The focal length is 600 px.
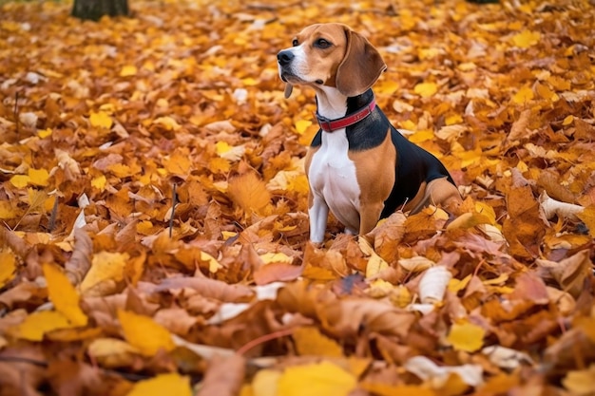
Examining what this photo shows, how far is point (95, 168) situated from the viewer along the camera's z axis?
4.40 metres

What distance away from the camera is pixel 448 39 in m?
6.96

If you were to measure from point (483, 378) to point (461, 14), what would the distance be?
7.02 m

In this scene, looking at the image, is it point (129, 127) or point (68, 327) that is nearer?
point (68, 327)

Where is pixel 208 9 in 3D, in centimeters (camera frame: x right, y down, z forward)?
(-144, -305, 978)

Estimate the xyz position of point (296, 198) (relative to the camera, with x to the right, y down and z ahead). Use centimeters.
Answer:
(-1, 1, 417)

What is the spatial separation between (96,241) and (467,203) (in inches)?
74.2

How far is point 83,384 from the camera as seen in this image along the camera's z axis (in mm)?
1759

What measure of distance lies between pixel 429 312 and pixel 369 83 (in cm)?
160

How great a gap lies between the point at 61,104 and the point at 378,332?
4.96 metres

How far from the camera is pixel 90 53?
7.92 metres

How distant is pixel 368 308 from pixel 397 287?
41cm

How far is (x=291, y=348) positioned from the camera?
6.26 ft

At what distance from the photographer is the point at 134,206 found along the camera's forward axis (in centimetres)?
378

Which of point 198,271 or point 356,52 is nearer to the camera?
point 198,271

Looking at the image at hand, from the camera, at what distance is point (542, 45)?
6242 mm

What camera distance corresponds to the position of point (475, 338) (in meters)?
2.00

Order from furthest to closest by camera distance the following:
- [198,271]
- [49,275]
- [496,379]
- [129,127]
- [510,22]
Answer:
[510,22] > [129,127] > [198,271] > [49,275] > [496,379]

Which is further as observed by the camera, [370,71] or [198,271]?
[370,71]

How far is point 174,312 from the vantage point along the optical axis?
6.62 feet

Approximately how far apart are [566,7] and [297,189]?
5.23 m

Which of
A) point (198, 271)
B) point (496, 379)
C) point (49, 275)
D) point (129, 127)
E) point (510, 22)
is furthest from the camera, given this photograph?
point (510, 22)

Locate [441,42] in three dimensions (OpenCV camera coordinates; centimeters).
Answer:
(165, -179, 692)
